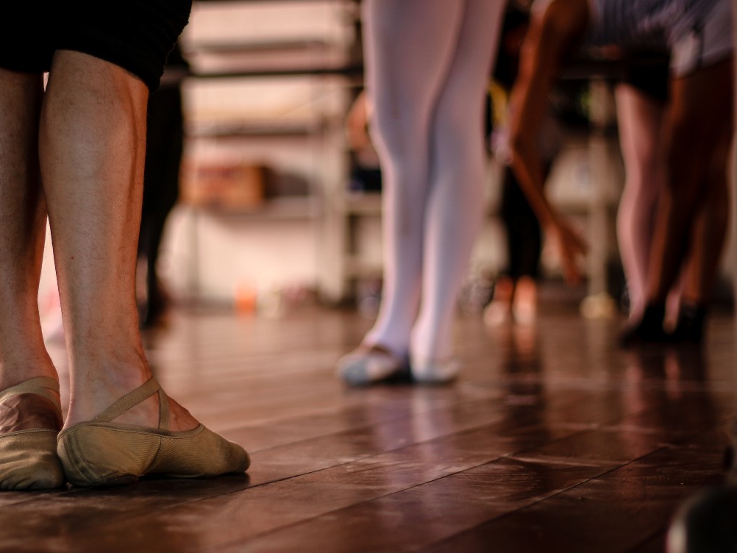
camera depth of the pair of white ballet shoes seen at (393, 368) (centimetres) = 260.5
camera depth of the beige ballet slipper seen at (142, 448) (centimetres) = 153.2
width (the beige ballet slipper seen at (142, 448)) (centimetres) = 9.2
